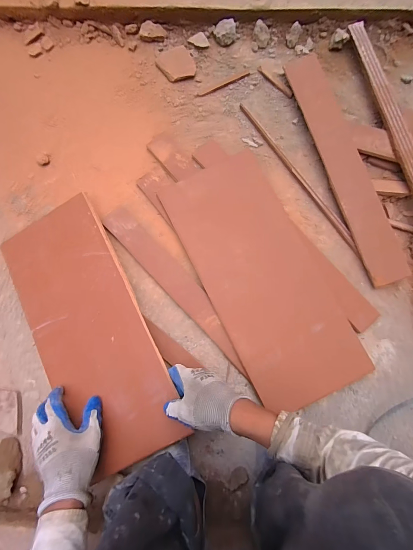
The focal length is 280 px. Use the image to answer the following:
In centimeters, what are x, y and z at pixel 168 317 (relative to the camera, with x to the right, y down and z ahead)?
(-7.6, 8.5, 56.9)

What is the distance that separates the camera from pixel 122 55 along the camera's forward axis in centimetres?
64.7

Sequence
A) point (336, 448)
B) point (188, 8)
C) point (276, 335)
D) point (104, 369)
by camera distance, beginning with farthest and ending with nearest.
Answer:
point (188, 8) > point (276, 335) > point (104, 369) > point (336, 448)

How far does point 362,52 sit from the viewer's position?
1.925 feet

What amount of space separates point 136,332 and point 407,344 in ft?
1.689

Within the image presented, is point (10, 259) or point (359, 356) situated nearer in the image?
point (359, 356)

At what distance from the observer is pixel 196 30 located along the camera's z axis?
2.119 ft

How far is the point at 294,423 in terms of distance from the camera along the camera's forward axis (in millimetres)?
368

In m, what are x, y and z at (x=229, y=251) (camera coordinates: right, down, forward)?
(0.045, -0.047, 0.566)

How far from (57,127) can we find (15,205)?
19.6cm

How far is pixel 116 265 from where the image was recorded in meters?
0.534

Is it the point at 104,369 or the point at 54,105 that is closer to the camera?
the point at 104,369

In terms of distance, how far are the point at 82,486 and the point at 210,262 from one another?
1.323ft

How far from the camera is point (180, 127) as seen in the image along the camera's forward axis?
0.621 meters

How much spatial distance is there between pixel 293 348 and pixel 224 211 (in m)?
0.303

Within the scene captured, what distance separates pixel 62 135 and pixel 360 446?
2.545ft

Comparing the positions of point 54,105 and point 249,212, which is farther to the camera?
point 54,105

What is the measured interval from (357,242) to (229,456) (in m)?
0.479

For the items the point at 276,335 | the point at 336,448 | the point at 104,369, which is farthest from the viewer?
the point at 276,335

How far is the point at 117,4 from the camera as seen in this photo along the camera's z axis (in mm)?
607

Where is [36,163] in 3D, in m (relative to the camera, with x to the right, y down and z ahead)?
(-0.371, -0.244, 0.615)

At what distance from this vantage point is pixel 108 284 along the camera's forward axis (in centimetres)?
52.6

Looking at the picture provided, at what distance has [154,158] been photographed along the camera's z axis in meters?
0.611
